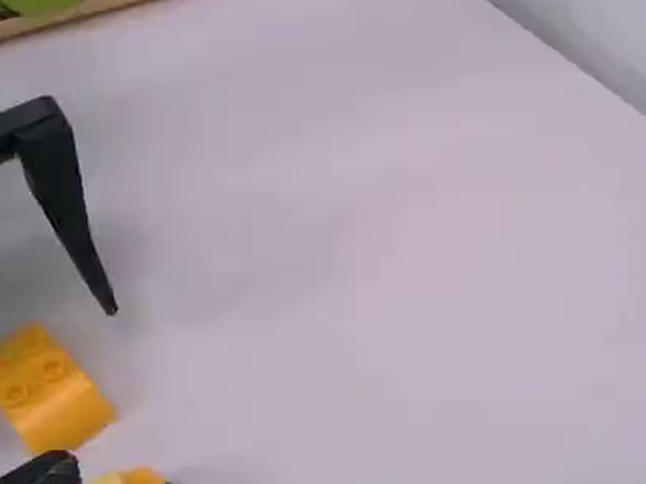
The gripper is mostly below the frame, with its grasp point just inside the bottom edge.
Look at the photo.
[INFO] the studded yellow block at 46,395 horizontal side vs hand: left
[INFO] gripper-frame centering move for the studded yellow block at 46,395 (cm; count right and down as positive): (-13.5, 8.8)
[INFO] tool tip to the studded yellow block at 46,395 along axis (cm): 12.9
